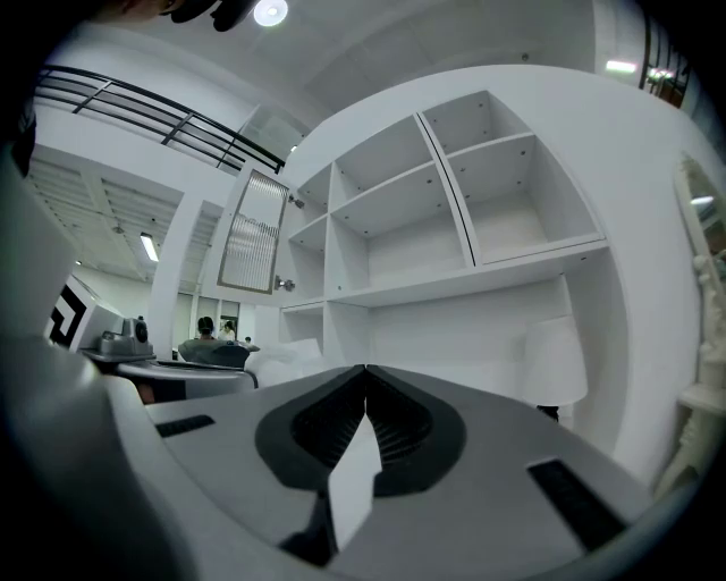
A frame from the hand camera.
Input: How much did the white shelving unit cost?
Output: I can't tell its price from a photo.
Input: does the camera sit more than 0.22 m from the point at (281, 361)
(yes/no)
Output: no
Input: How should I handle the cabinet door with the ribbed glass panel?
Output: Hold it by the frame and swing it gently on its hinges so the glass isn't knocked.
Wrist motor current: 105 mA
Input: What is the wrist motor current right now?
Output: 105 mA
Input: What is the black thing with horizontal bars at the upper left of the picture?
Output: A metal railing
